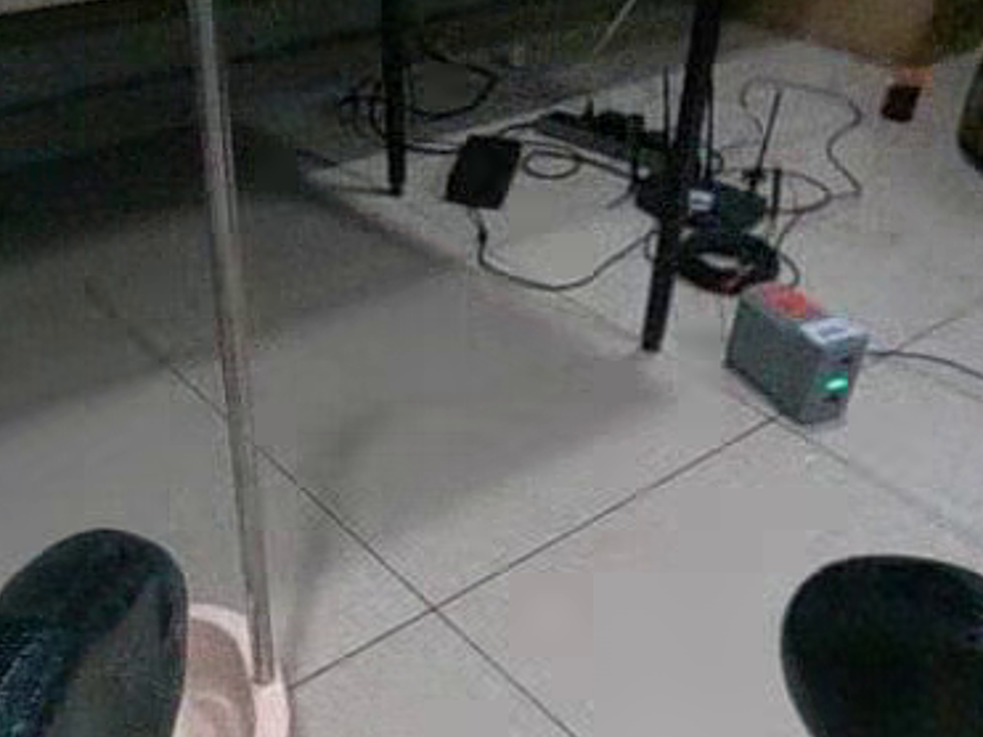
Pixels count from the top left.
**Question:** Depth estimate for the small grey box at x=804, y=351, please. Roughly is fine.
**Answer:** Its depth is about 120 centimeters.

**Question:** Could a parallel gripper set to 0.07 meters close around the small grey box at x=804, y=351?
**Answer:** No

